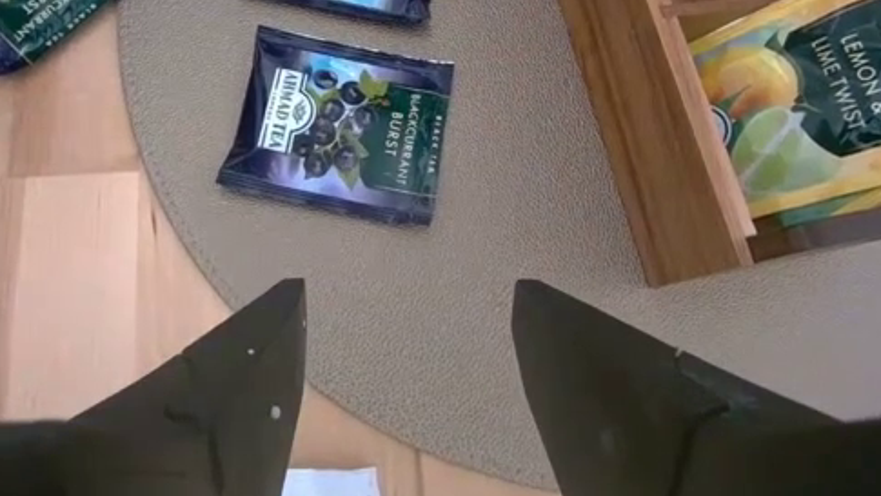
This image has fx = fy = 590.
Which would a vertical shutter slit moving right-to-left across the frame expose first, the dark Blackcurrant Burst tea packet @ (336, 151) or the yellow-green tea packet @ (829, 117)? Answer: the yellow-green tea packet
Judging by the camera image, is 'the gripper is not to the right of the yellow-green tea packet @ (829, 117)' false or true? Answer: true
